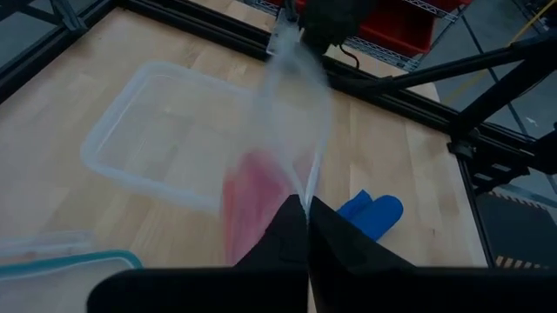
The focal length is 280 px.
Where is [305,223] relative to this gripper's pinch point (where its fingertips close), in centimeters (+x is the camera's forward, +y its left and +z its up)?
(-2.9, 0.3, 0.1)

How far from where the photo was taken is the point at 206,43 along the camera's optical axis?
52.9 cm

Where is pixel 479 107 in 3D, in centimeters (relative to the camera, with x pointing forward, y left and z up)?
(56.0, -40.1, 10.4)

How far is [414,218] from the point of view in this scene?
0.451 m

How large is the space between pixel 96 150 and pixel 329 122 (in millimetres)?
363

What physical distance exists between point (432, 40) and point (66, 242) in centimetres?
213.7

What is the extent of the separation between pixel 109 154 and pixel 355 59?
1.772 ft

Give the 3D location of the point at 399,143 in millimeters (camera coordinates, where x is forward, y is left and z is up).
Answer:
(547, -233, 31)

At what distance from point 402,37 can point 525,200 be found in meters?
1.339

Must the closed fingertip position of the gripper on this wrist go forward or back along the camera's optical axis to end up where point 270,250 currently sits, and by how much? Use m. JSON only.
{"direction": "back", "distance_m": 0.045}

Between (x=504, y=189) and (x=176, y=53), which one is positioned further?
(x=504, y=189)

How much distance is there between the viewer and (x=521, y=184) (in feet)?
6.326

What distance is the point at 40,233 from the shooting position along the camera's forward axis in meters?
0.278

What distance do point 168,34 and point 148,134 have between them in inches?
9.26

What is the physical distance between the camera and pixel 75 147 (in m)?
0.340

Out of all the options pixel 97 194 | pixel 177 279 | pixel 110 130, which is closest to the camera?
pixel 177 279

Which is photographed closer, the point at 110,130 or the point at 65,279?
the point at 65,279

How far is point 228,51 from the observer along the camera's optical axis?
1.753 ft

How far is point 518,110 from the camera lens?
258.7 cm

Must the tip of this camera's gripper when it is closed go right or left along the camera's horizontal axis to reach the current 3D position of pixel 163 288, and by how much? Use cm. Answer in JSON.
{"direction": "left", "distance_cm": 2.5}

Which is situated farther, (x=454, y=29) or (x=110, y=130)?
(x=454, y=29)

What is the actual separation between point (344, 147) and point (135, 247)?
34.6 cm

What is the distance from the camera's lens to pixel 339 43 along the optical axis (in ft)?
1.601

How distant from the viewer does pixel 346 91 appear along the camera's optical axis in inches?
22.63

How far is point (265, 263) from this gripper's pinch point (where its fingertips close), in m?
0.052

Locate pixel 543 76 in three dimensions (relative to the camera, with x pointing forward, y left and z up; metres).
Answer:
(0.479, -0.452, 0.143)

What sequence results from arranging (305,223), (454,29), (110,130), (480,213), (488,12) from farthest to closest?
(488,12), (454,29), (480,213), (110,130), (305,223)
